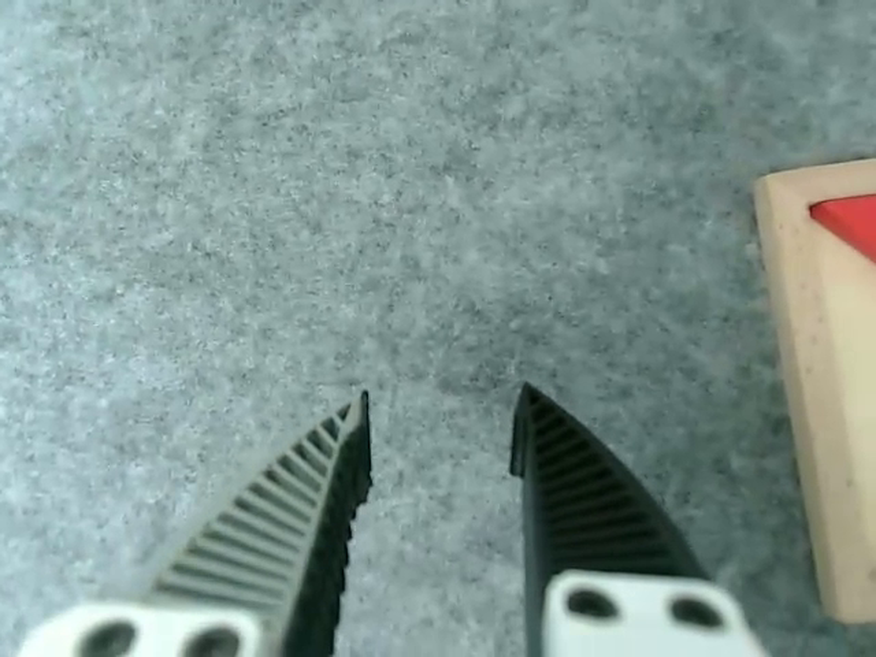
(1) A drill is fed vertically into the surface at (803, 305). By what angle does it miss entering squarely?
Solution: about 12 deg
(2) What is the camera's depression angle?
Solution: about 85 deg
